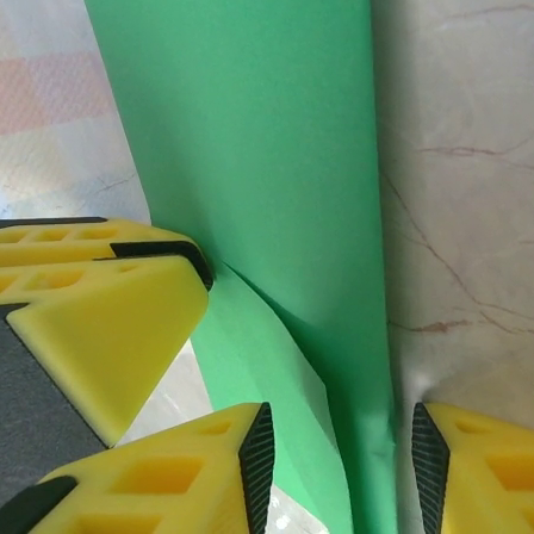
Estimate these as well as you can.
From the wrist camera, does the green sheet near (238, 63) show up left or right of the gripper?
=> left
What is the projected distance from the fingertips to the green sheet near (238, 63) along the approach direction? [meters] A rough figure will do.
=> roughly 0.02 m
